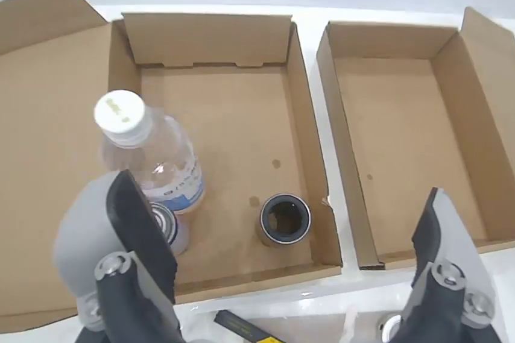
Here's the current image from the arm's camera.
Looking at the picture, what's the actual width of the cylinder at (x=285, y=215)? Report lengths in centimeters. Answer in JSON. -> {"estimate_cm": 5}
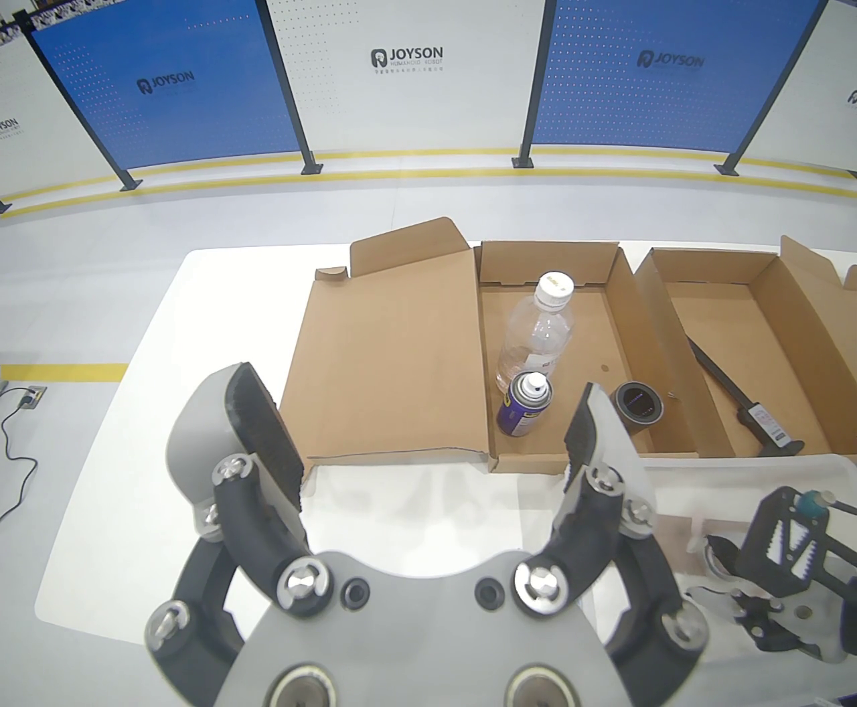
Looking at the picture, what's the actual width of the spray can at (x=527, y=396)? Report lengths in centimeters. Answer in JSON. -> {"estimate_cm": 4}
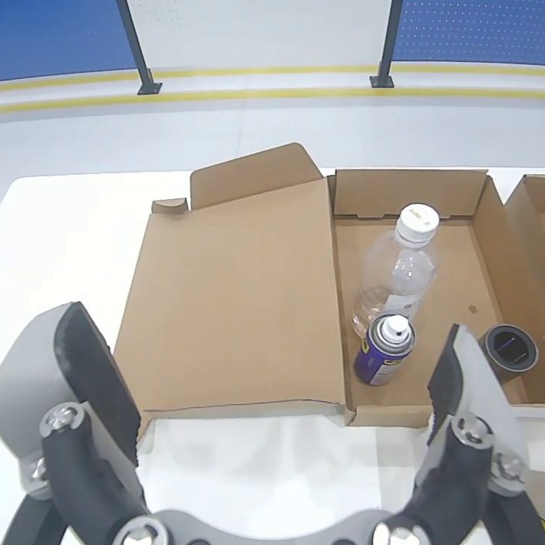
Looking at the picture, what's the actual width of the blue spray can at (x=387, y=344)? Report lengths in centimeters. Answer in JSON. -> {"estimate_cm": 4}
